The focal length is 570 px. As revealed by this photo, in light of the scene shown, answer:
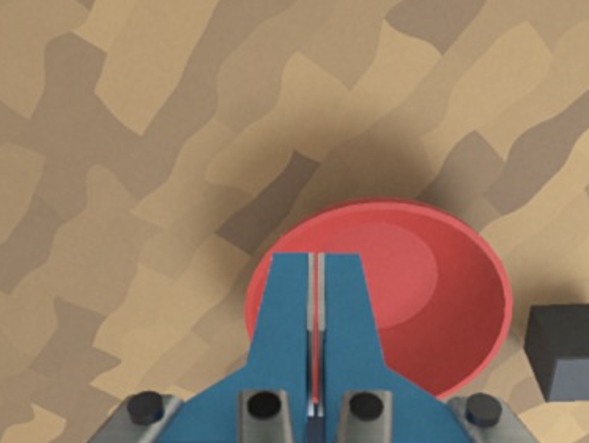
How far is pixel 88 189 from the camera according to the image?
10.46 inches

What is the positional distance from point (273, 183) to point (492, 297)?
0.111 m

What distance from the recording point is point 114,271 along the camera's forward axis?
0.287 meters

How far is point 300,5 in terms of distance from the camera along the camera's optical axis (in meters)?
0.223

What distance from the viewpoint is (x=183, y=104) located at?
24.4 cm

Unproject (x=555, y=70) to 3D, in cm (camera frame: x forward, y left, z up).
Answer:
(22.7, -10.4, 6.0)

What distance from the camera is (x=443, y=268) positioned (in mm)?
268

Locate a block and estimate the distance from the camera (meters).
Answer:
(570,352), 0.249 meters

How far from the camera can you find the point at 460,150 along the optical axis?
0.806 feet

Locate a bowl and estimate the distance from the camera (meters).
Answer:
(410,286), 0.276 meters

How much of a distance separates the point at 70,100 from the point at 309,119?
3.91 inches

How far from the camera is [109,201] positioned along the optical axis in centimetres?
26.8

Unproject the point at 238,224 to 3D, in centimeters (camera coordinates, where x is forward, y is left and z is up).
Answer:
(27.0, 2.6, -0.2)

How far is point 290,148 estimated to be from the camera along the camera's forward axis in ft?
0.821
